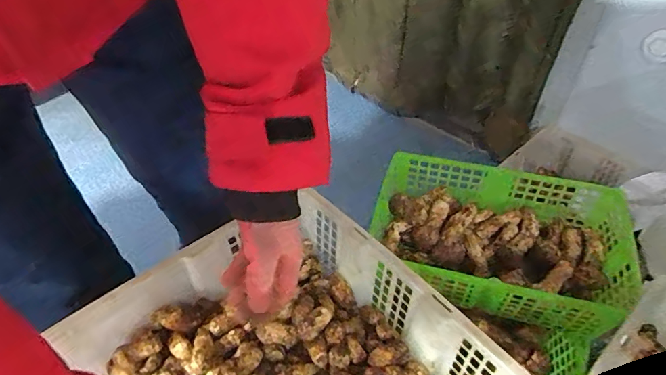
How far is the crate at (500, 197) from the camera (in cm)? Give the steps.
Edges: (374, 207), (640, 275)
True size ≈ 41.4 cm
Size in the image = √((640 - 374)² + (275 - 207)²) = 275 px
Focal length ≈ 440 px
Distance from the camera = focal length · true size / size in the image = 440 · 41.4 / 275 = 66.2 cm
